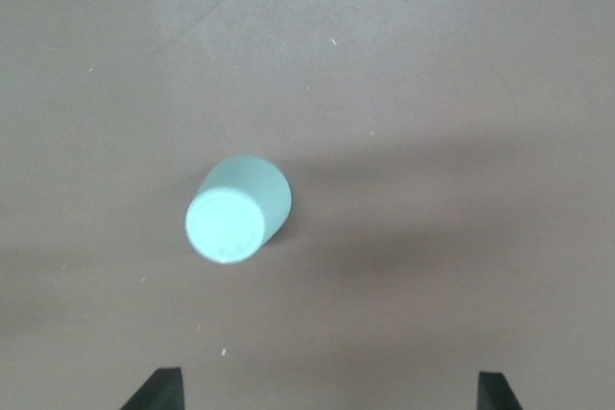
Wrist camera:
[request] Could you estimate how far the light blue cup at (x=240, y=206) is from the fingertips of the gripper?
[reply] About 20.7 cm
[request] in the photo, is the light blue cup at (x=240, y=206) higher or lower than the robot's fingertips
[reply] Higher
